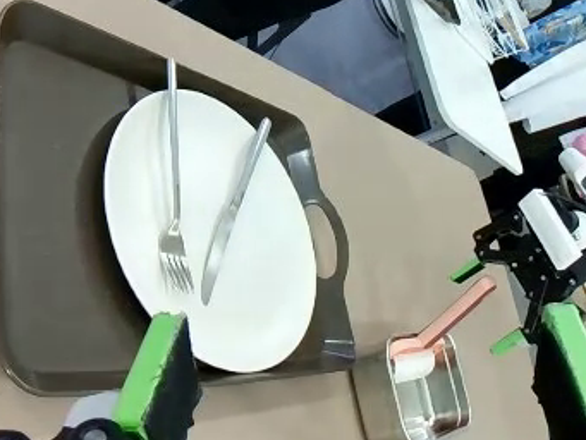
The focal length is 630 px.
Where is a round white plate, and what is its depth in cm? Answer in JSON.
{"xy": [253, 322], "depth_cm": 52.4}
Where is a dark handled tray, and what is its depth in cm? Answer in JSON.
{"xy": [71, 322], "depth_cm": 38.3}
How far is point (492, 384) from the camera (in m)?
0.961
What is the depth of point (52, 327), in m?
0.368
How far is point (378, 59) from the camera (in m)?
3.431
